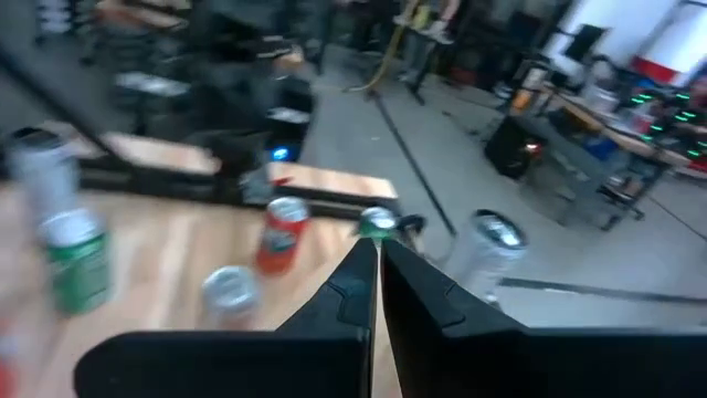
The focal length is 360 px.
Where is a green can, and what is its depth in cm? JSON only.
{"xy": [72, 232], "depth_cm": 38.6}
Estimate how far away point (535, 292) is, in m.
2.17
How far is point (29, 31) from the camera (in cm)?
266.1
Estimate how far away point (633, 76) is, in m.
3.04
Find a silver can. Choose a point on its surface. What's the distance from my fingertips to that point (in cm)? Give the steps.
Where the fingertips would meet: at (386, 256), depth: about 10.9 cm
Silver can: at (232, 293), depth: about 39.4 cm
Forward = object depth - fingertip depth = 39.4 - 10.9 = 28.5 cm
Right of the fingertips: about -14.1 cm
Down from the fingertips: about 8.9 cm
Straight-line distance = sqrt(forward^2 + right^2 + down^2) = sqrt(28.5^2 + (-14.1)^2 + 8.9^2) = 33.0 cm
